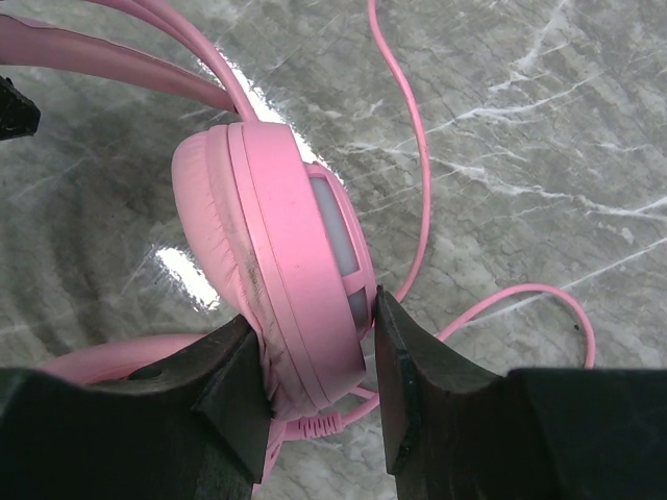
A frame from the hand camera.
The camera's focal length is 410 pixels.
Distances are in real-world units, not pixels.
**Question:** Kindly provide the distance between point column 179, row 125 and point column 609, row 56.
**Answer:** About 240mm apart.

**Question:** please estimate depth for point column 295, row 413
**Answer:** It's about 124mm away.

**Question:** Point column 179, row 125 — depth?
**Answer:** I'd estimate 222mm.

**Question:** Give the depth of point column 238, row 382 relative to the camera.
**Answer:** It's about 85mm away.

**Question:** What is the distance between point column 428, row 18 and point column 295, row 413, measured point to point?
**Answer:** About 213mm.

